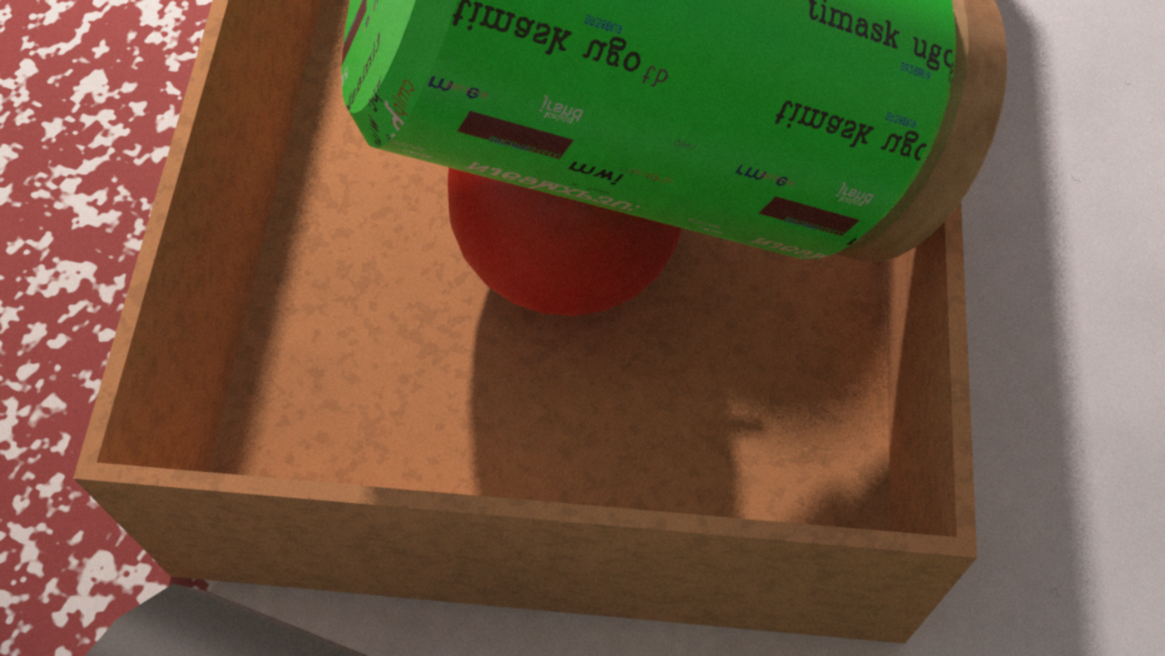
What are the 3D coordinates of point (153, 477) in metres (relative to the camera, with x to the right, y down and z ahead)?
(-0.096, 0.033, 0.292)

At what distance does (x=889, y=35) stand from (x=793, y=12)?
0.024 metres

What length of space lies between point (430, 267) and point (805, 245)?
0.137 m

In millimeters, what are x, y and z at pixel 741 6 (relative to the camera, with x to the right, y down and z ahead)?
(32, -64, 262)

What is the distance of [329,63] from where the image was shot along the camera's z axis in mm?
437

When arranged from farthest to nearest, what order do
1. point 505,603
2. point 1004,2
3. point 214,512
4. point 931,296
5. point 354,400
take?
1. point 1004,2
2. point 354,400
3. point 505,603
4. point 931,296
5. point 214,512

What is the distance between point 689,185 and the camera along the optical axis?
28.1cm

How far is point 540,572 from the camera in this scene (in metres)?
0.322

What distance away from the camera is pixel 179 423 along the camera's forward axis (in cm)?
34.5

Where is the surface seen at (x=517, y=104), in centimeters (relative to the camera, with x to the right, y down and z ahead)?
(-1.3, -4.4, 25.7)

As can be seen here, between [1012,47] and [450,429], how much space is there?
231 mm

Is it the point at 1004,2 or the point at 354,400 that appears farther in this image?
the point at 1004,2

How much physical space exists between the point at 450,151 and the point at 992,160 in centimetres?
22.0

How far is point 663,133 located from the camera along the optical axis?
26.8 cm

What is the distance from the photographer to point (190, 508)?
11.95 inches

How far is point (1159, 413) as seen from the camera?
379 millimetres

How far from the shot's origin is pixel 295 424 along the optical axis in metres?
0.376

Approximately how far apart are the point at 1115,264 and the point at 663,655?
18.6 cm

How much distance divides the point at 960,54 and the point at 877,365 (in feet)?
0.386

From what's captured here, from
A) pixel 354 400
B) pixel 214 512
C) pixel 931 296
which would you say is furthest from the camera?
pixel 354 400

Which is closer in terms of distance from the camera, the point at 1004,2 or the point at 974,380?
the point at 974,380

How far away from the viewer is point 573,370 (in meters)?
0.383

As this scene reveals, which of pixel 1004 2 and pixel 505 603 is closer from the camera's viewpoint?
pixel 505 603
